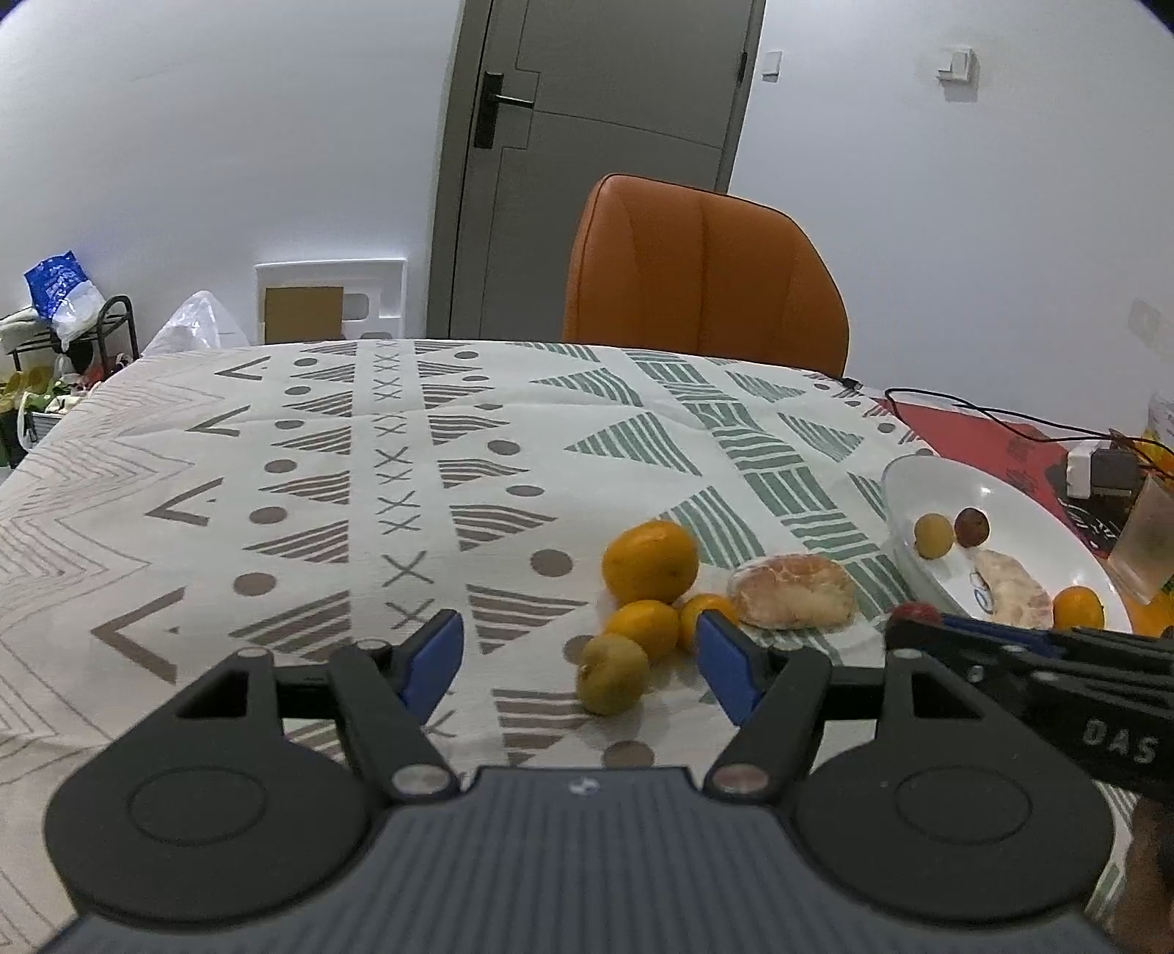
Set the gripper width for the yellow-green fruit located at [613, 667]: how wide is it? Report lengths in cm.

2.3 centimeters.

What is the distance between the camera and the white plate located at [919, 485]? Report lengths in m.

0.302 meters.

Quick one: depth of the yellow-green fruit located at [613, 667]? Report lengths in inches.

6.7 inches.

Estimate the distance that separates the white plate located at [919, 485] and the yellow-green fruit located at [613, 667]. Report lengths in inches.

9.9 inches.

